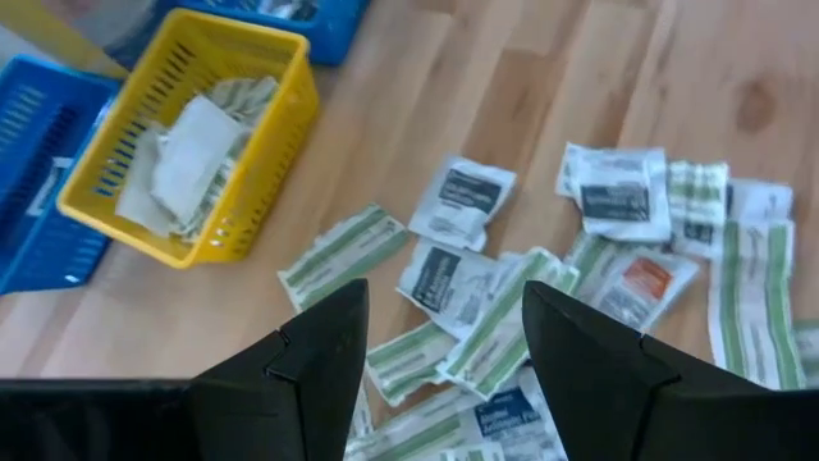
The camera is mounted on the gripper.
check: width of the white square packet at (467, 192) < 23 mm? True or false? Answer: false
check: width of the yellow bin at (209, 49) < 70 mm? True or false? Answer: false
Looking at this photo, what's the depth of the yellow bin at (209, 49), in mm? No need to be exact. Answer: 297 mm
